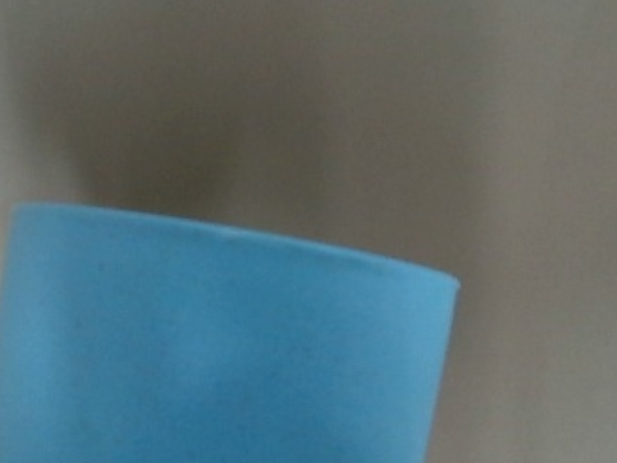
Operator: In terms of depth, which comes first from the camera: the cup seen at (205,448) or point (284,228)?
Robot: the cup seen at (205,448)
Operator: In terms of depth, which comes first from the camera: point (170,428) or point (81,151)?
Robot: point (170,428)
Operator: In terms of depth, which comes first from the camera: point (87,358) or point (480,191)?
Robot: point (87,358)
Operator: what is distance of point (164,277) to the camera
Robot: 8.8 cm
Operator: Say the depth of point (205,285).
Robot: 8.9 cm
